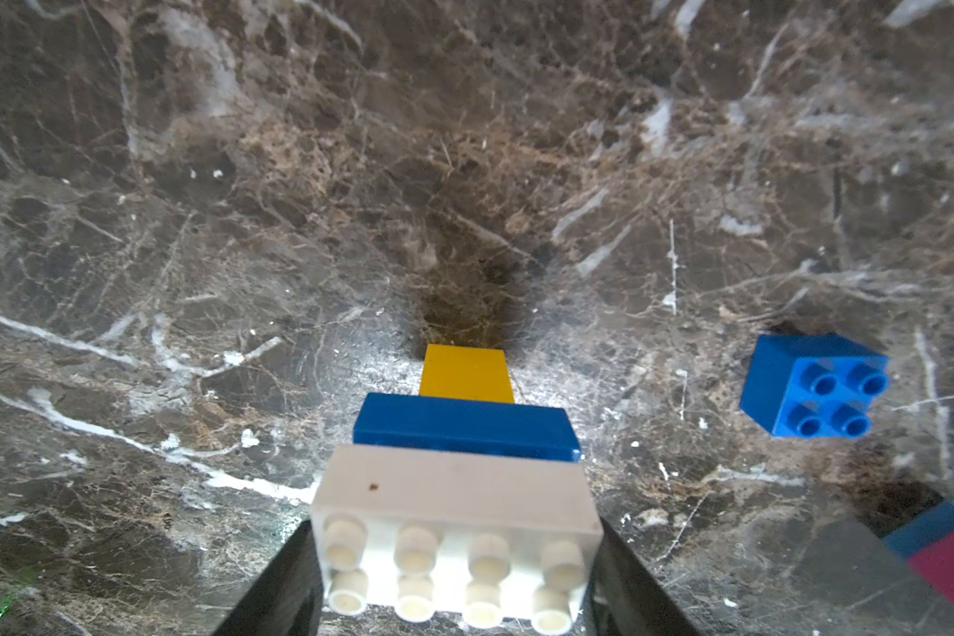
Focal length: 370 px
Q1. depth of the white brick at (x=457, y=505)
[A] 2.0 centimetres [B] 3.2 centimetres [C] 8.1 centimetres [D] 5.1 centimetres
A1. C

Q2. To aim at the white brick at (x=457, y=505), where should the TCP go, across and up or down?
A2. right: 0.2 centimetres and up: 1.9 centimetres

